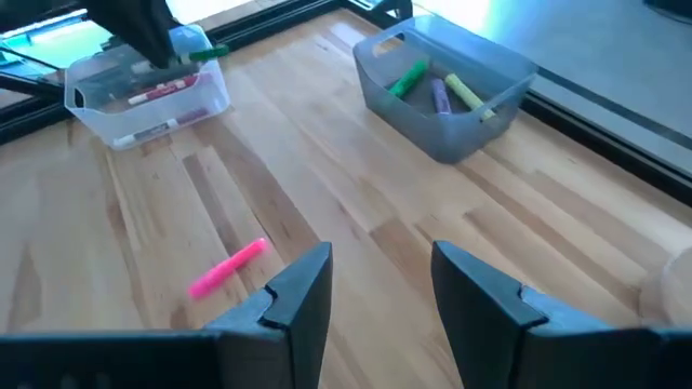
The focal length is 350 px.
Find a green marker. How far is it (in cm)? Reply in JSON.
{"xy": [407, 81], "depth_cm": 49.9}
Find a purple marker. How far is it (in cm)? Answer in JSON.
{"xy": [440, 98], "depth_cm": 46.3}
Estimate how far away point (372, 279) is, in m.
0.34
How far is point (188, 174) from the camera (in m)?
0.45
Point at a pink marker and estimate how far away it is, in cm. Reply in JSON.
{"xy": [210, 281], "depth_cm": 34.7}
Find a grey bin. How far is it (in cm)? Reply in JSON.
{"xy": [495, 71], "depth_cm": 44.7}
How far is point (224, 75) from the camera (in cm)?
59.1
